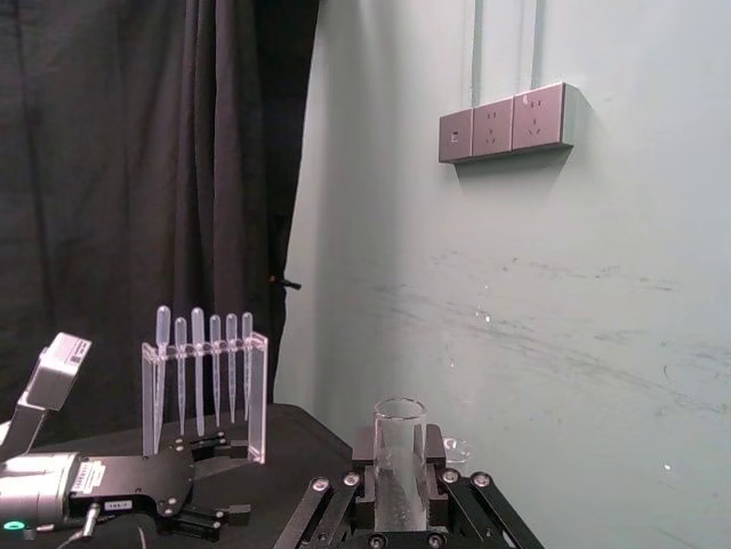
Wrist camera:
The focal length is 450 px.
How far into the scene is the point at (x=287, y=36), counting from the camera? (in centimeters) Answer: 122.8 centimeters
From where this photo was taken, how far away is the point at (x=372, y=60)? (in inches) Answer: 43.7 inches
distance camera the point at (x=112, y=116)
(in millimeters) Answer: 1104 millimeters
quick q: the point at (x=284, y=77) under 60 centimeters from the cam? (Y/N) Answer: N
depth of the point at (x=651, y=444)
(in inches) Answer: 23.4 inches
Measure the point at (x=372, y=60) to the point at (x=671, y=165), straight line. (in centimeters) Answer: 77.4 centimeters
